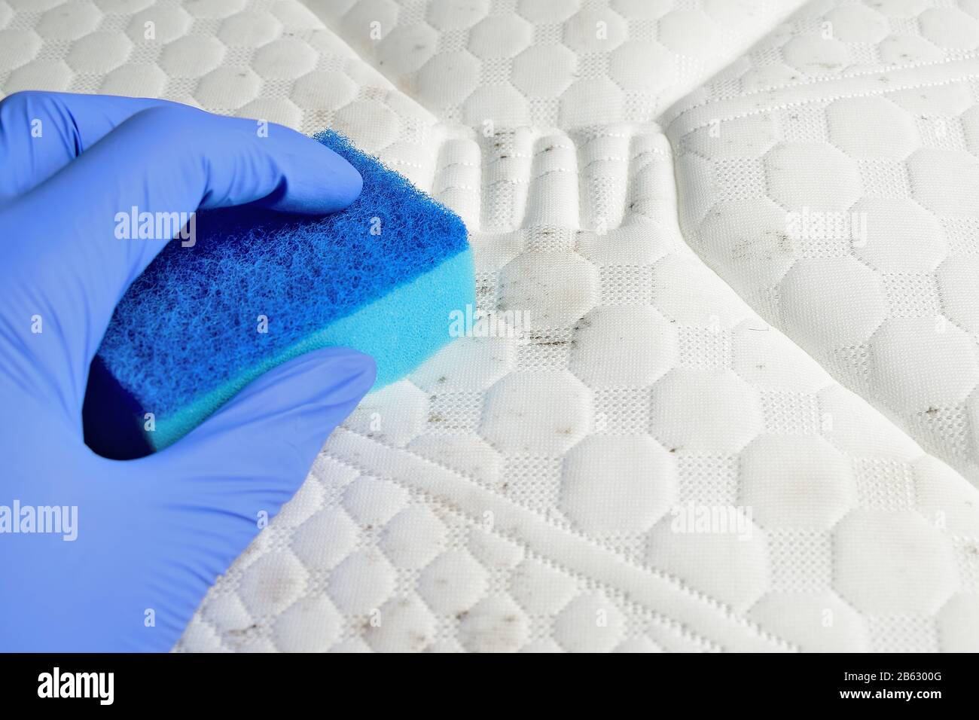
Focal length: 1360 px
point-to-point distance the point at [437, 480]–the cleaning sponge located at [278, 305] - 2.0 inches
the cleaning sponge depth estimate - 11.5 inches
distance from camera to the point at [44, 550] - 10.2 inches
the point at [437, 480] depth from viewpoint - 11.3 inches
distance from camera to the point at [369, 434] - 11.7 inches
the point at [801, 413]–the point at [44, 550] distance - 6.2 inches
